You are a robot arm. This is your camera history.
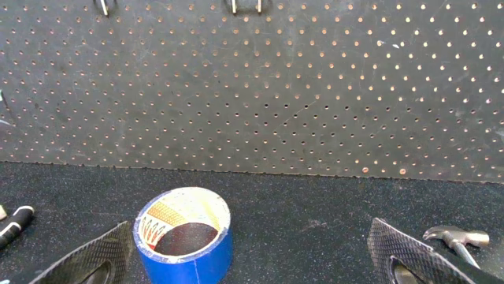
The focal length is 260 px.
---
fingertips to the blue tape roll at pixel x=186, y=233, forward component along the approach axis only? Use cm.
Looks like 13.3cm.
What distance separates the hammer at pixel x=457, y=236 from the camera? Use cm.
Roughly 26.5cm from the viewpoint.
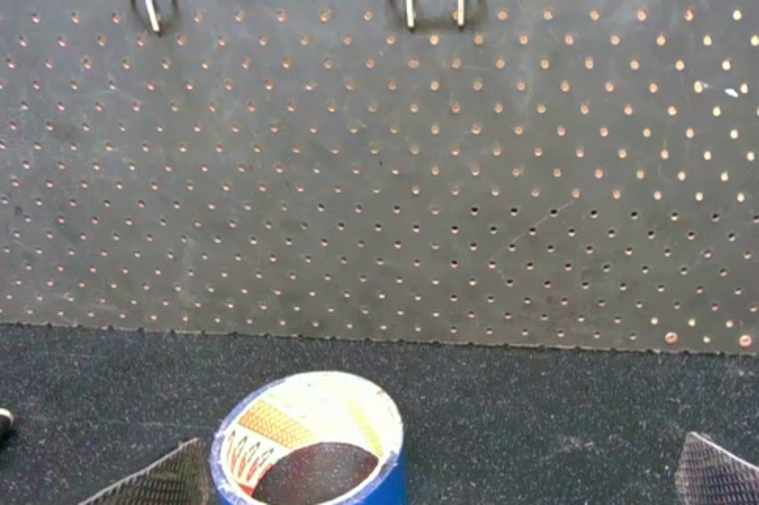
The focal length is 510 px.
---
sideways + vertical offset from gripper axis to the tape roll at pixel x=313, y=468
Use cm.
The move is 7.5cm to the left and 15.2cm down.
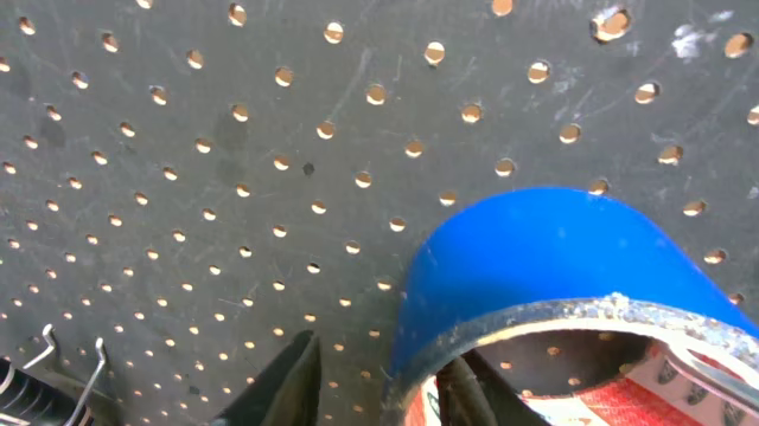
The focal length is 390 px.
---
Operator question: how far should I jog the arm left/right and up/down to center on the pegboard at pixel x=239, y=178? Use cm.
Slide 4.5cm to the left and 2.7cm up.
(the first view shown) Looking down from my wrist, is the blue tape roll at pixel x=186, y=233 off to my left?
yes
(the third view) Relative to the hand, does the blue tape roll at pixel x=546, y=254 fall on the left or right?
right
